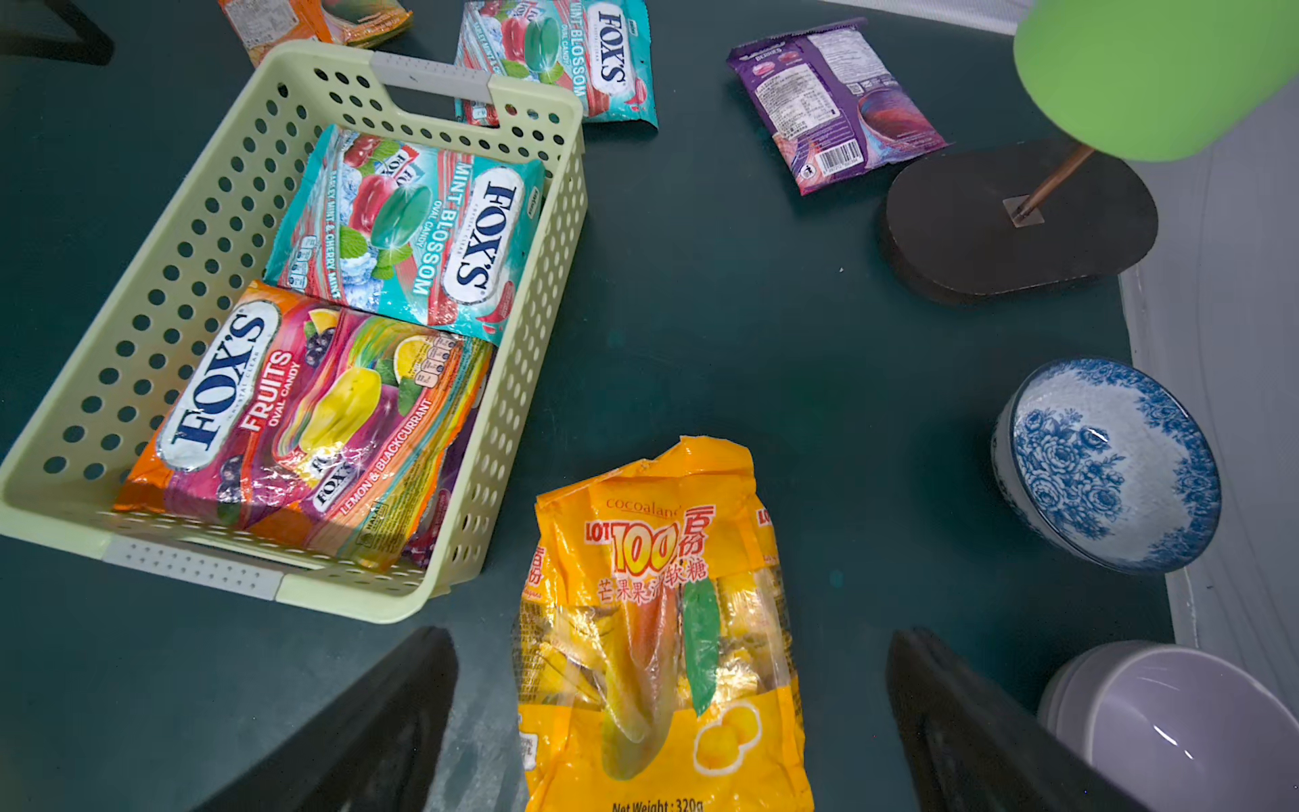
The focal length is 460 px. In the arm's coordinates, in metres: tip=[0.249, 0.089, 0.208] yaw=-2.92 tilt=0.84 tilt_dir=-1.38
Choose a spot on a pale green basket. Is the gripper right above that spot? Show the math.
Pale green basket: pixel (318, 86)
Spot straight below the gripper: (653, 617)
Gap right in the picture ≈ -0.239 m
Gap up in the picture ≈ 0.310 m
Picture right, in the arm's axes = (cos(yaw), sin(yaw)) = (cos(-2.92), sin(-2.92)) = (-0.976, -0.220)
Picture up, in the arm's axes = (-sin(yaw), cos(yaw)) = (0.220, -0.976)
Move = gap right × picture right + gap up × picture up = -0.239 × (-0.976, -0.220) + 0.310 × (0.220, -0.976) = (0.301, -0.250) m
Target = tip + move = (0.249, 0.089) + (0.301, -0.250) = (0.550, -0.161) m
Length of the move = √(0.301² + (-0.250)²) = 0.391 m
Lined up (within 0.02 m)? 0.391 ≥ 0.02, so no
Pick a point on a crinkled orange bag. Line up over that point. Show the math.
Crinkled orange bag: pixel (660, 712)
Spot straight below the gripper: (653, 617)
Gap right in the picture ≈ 0.004 m
Gap up in the picture ≈ -0.040 m
Picture right, in the arm's axes = (cos(yaw), sin(yaw)) = (cos(-2.92), sin(-2.92)) = (-0.976, -0.220)
Picture up, in the arm's axes = (-sin(yaw), cos(yaw)) = (0.220, -0.976)
Move = gap right × picture right + gap up × picture up = 0.004 × (-0.976, -0.220) + (-0.040) × (0.220, -0.976) = (-0.013, 0.038) m
Target = tip + move = (0.249, 0.089) + (-0.013, 0.038) = (0.236, 0.127) m
Length of the move = √((-0.013)² + 0.038²) = 0.040 m
Lined up before the move (within 0.02 m)? 0.040 ≥ 0.02, so no
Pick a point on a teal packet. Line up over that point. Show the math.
Teal packet: pixel (408, 227)
Spot straight below the gripper: (653, 617)
Gap right in the picture ≈ -0.171 m
Gap up in the picture ≈ 0.223 m
Picture right, in the arm's axes = (cos(yaw), sin(yaw)) = (cos(-2.92), sin(-2.92)) = (-0.976, -0.220)
Picture up, in the arm's axes = (-sin(yaw), cos(yaw)) = (0.220, -0.976)
Move = gap right × picture right + gap up × picture up = -0.171 × (-0.976, -0.220) + 0.223 × (0.220, -0.976) = (0.216, -0.180) m
Target = tip + move = (0.249, 0.089) + (0.216, -0.180) = (0.465, -0.091) m
Length of the move = √(0.216² + (-0.180)²) = 0.281 m
Lined up before the move (within 0.02 m)? 0.281 ≥ 0.02, so no
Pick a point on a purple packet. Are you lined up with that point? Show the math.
Purple packet: pixel (846, 122)
Spot straight below the gripper: (653, 617)
Gap right in the picture ≈ 0.155 m
Gap up in the picture ≈ 0.358 m
Picture right, in the arm's axes = (cos(yaw), sin(yaw)) = (cos(-2.92), sin(-2.92)) = (-0.976, -0.220)
Picture up, in the arm's axes = (-sin(yaw), cos(yaw)) = (0.220, -0.976)
Move = gap right × picture right + gap up × picture up = 0.155 × (-0.976, -0.220) + 0.358 × (0.220, -0.976) = (-0.073, -0.384) m
Target = tip + move = (0.249, 0.089) + (-0.073, -0.384) = (0.176, -0.295) m
Length of the move = √((-0.073)² + (-0.384)²) = 0.391 m
Lined up (within 0.02 m)? 0.391 ≥ 0.02, so no
